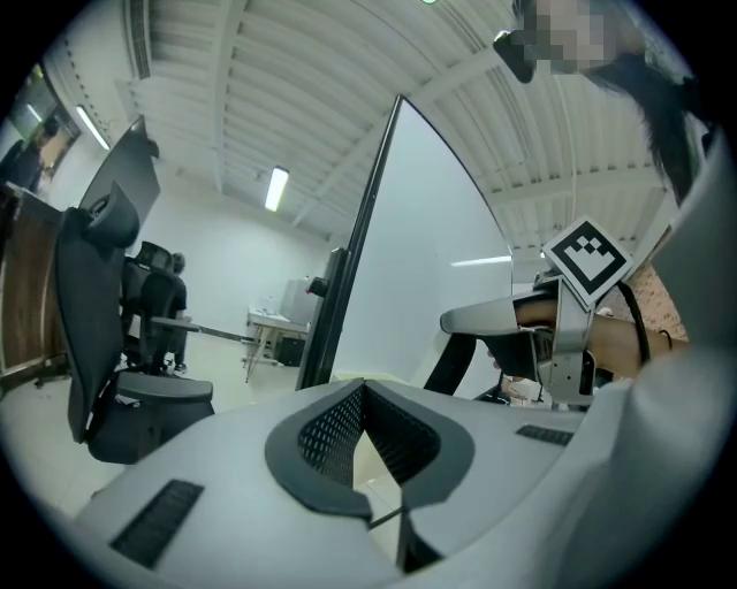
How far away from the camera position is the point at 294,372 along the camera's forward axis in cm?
250.1

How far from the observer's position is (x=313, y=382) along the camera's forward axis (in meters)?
0.248
